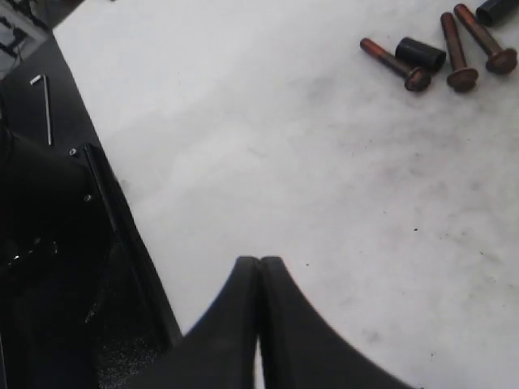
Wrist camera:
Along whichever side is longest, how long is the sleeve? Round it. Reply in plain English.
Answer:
Probably 4 centimeters.
